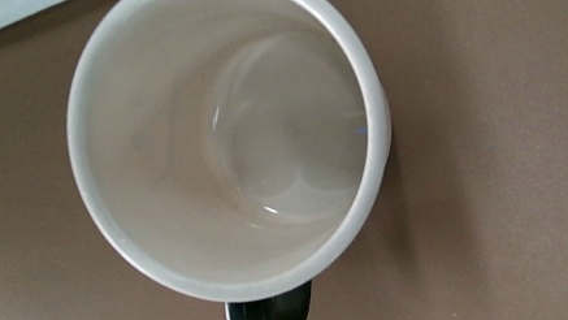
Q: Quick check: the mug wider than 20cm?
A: nope
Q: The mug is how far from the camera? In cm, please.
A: 22.8
